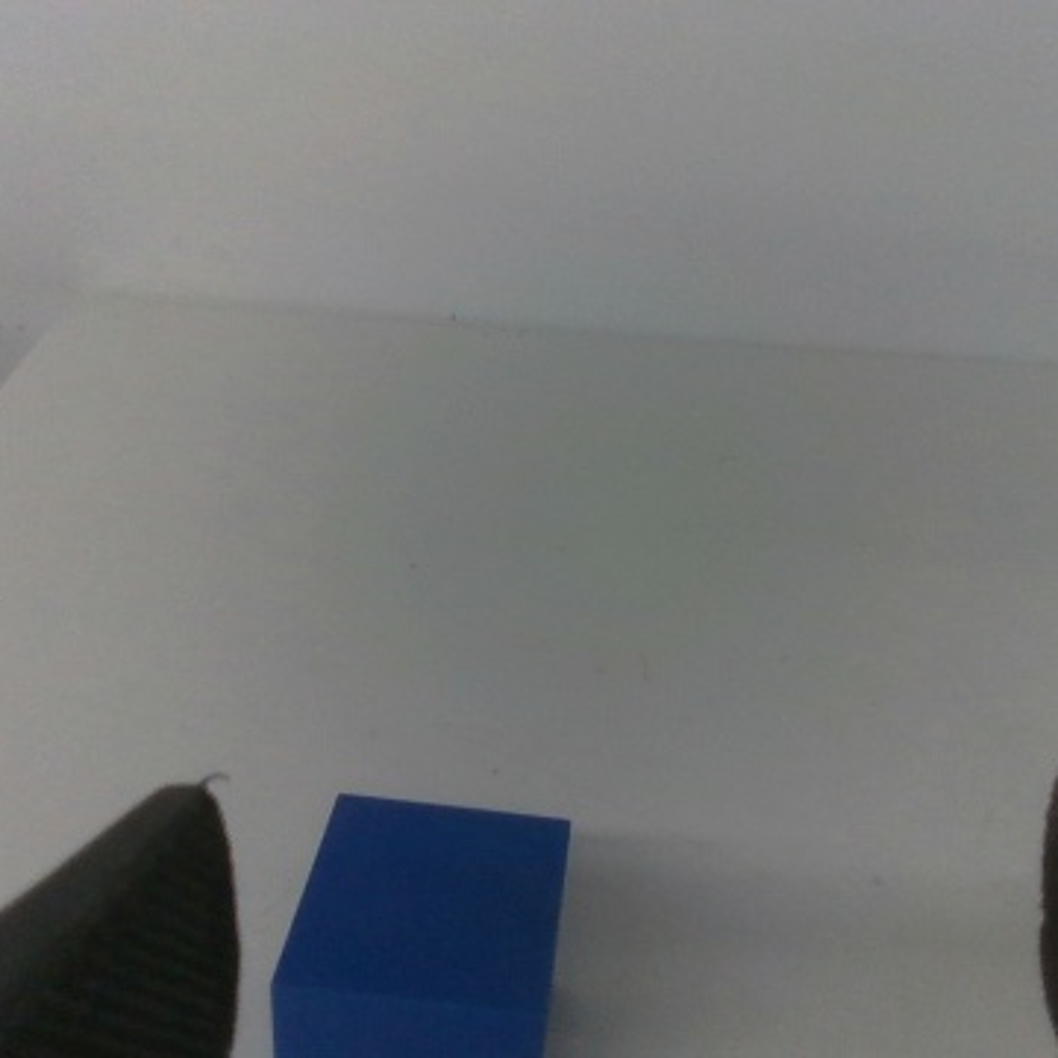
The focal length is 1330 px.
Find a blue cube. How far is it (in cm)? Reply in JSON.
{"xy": [421, 927], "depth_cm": 25.7}
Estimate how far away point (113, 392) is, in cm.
53.9
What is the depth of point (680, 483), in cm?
51.0
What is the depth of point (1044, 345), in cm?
62.7
